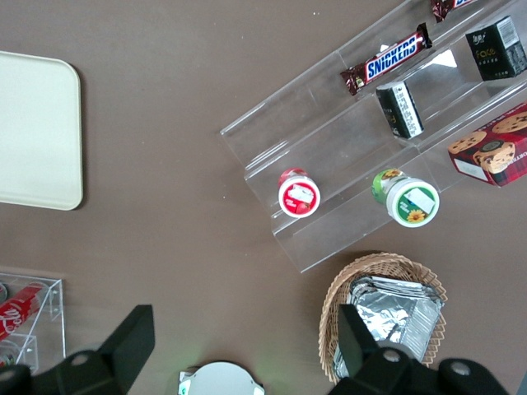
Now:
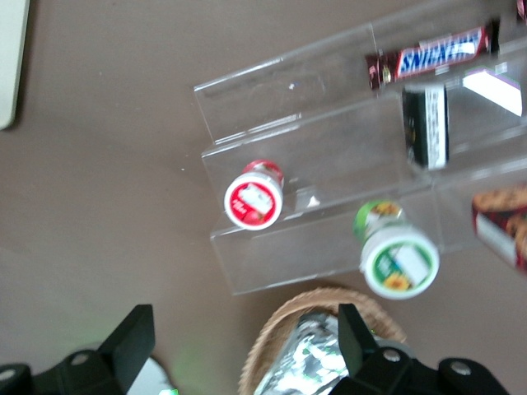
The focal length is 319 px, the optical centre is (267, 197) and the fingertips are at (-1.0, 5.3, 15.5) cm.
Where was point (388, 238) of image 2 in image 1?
[401, 188]
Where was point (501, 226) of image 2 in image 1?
[470, 160]
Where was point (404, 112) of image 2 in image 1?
[382, 104]
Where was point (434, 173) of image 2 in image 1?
[416, 140]
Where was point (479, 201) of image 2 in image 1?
[452, 148]
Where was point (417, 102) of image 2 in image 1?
[389, 95]
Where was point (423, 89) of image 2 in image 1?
[390, 86]
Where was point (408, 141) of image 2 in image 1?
[390, 124]
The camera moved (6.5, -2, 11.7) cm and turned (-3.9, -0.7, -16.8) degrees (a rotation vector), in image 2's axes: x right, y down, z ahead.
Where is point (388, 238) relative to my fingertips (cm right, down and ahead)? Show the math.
Same point in image 1: (401, 188)
Lens distortion: small
With the camera's turn undone = (401, 188) rotated by (3.9, 0.7, 16.8) degrees = (406, 206)
Parallax in y = 206 - 238 = -32 px
Pixels from centre = 206 - 197 = 9 px
Depth = (focal length * move down - pixels from centre * move ahead) / parallax = (319 * (-2) - 9 * 11.7) / (-32) = (-638 - 105.3) / (-32) = -743.3 / (-32) = 23.2 cm
Right of the camera = (x - centre x) * depth / focal length = (388 - 267) * 23.2 / 319 = 8.8 cm
Down from the camera = (y - centre y) * depth / focal length = (238 - 197) * 23.2 / 319 = 3.0 cm
From the fingertips = (right, down, depth) - fingertips = (8.8, 3.0, 23.2) - (-1.0, 5.3, 15.5) = (9.8, -2.3, 7.7) cm
If I closed now, would that point be between the fingertips? no
